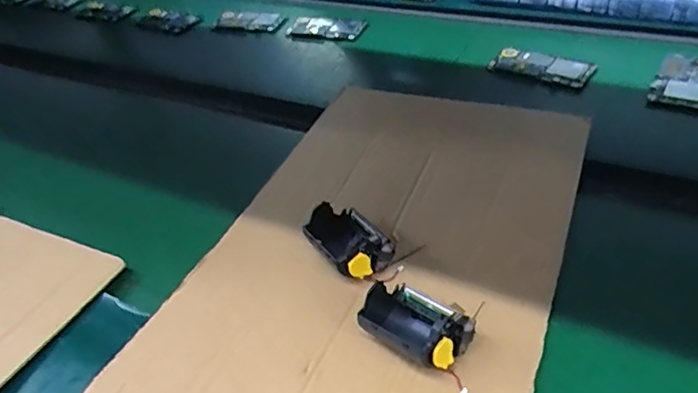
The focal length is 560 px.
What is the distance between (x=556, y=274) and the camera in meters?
0.460

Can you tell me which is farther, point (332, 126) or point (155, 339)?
point (332, 126)

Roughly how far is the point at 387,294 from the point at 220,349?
13.3 centimetres

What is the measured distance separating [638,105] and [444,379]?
16.42 inches

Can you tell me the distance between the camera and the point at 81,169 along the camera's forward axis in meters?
0.890

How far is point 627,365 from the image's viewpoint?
0.401 m

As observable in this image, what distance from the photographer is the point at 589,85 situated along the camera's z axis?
0.664 metres

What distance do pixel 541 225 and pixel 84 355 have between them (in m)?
0.399

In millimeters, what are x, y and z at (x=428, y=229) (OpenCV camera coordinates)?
(72, 30, 510)

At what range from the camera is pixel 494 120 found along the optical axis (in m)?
0.587

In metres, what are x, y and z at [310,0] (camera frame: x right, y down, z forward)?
(-0.063, -0.320, 0.905)

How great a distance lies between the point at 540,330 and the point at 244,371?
0.730 ft

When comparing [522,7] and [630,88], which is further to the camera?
[522,7]

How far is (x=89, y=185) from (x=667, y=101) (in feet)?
2.597

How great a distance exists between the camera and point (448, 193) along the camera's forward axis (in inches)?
21.21

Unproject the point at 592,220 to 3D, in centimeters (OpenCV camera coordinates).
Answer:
(21.8, 2.1, 50.5)

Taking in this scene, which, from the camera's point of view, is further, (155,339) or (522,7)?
(522,7)

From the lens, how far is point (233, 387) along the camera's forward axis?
39.8 centimetres

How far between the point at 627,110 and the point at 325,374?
0.455m

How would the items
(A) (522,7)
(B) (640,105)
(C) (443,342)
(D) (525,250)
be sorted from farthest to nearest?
(A) (522,7), (B) (640,105), (D) (525,250), (C) (443,342)

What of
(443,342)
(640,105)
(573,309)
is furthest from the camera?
(640,105)

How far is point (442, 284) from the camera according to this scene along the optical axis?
0.464m

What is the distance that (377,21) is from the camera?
846mm
